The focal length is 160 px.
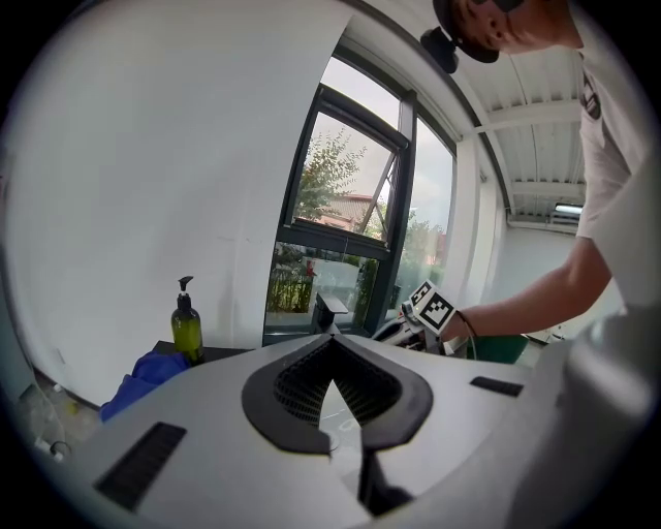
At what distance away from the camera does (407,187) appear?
3.042 ft

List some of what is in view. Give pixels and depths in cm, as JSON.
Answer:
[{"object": "faucet", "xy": [328, 307], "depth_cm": 30.4}]

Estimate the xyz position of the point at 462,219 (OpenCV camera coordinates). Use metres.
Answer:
(1.277, -0.398, 1.230)

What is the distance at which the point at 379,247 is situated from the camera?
95.0 centimetres

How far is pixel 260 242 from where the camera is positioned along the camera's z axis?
41.3cm

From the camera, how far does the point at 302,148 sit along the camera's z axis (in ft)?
2.139

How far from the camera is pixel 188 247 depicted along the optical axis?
0.324 metres

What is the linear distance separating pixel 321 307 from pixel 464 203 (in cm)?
172.8

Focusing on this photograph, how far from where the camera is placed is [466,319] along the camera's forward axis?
24.9 centimetres

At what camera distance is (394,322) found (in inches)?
13.08

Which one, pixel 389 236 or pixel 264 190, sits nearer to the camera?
pixel 264 190

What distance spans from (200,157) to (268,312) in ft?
2.734

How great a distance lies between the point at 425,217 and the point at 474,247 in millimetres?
610

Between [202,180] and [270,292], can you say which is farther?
[270,292]

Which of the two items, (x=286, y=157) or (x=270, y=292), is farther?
(x=270, y=292)

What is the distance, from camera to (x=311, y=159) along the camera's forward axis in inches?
29.77

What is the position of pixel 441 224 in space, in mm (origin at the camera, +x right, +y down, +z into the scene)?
(1204, -389, 1472)

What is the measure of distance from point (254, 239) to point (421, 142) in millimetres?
1715
